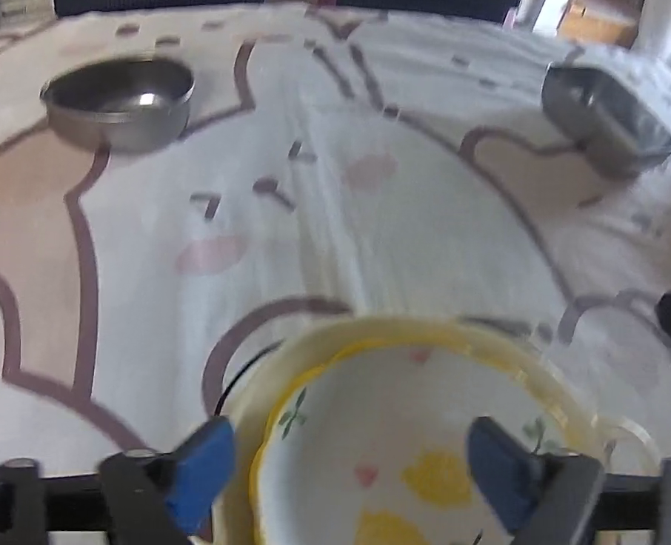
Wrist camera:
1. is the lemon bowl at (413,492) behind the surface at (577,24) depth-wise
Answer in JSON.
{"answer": false}
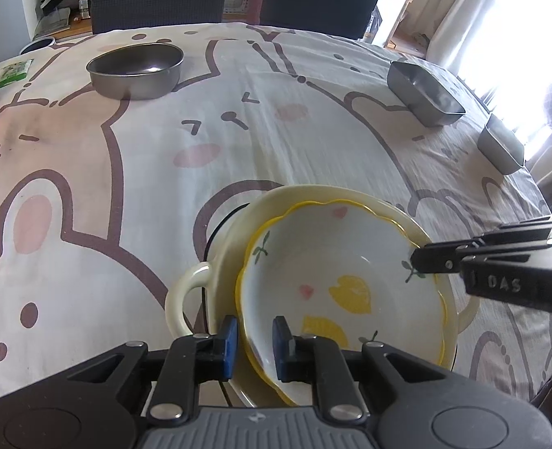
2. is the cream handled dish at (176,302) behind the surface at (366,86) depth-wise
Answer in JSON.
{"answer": false}
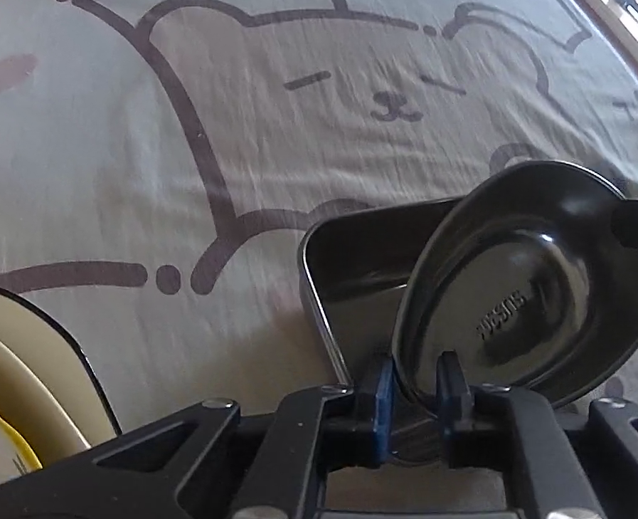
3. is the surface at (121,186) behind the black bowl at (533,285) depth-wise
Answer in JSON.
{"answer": true}
